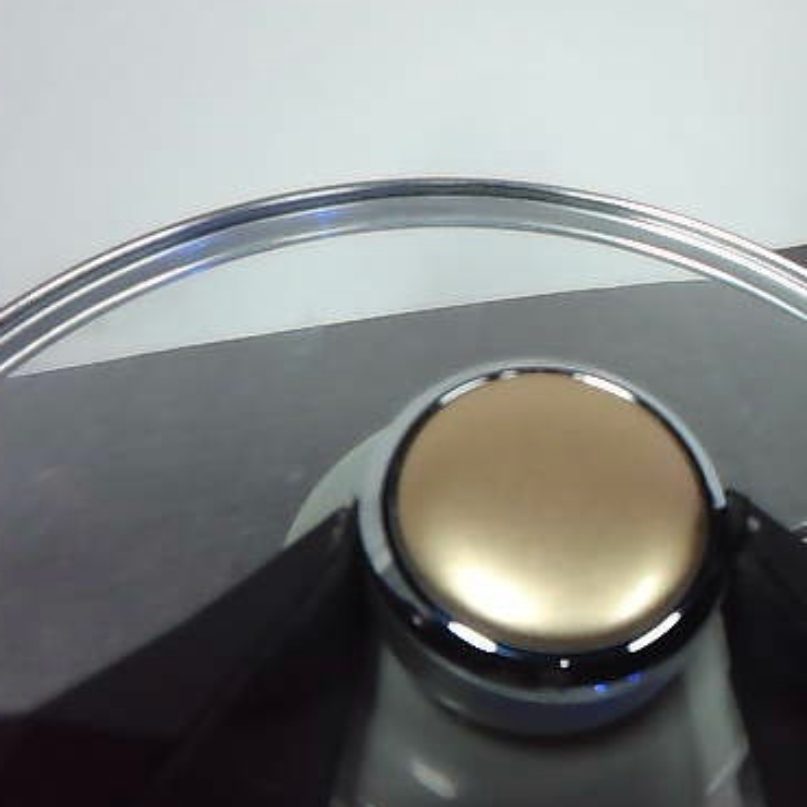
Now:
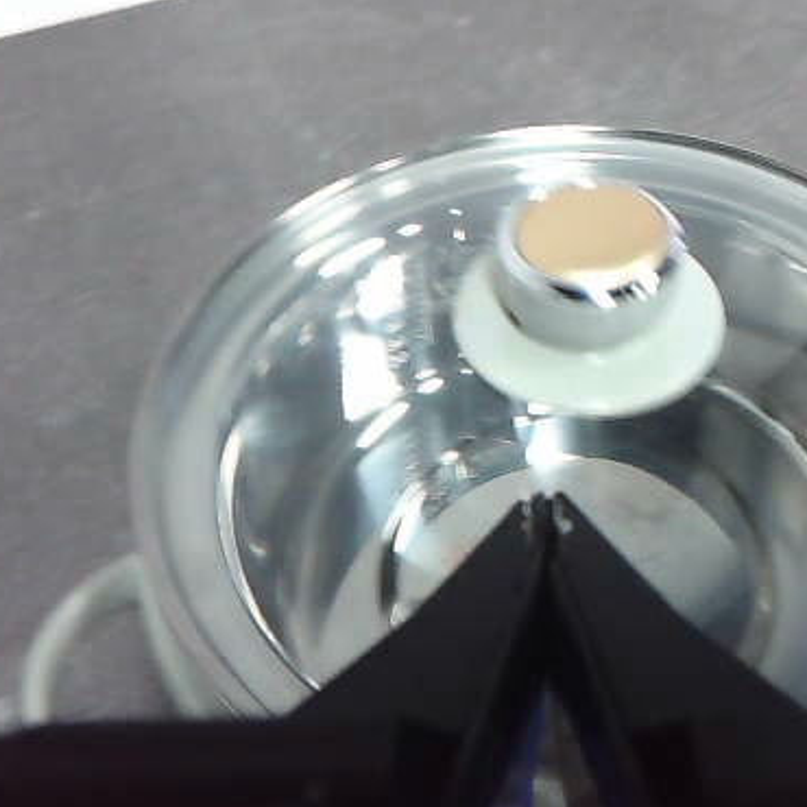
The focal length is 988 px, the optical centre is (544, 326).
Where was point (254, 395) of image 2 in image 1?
hidden
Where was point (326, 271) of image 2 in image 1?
hidden
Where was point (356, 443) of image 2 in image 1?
hidden
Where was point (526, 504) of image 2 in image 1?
on the gripper
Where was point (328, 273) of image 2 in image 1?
hidden
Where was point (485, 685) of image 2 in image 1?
on the gripper
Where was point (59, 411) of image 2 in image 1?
hidden
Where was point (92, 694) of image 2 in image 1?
out of view
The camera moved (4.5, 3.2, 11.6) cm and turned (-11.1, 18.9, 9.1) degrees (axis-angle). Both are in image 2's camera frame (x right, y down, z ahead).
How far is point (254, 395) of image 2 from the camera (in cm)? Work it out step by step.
Same point in image 1: hidden, so can't triangulate
Depth by eye: about 30.3 cm
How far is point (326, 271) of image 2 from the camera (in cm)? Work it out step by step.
Same point in image 1: hidden, so can't triangulate
Depth by eye: about 32.6 cm
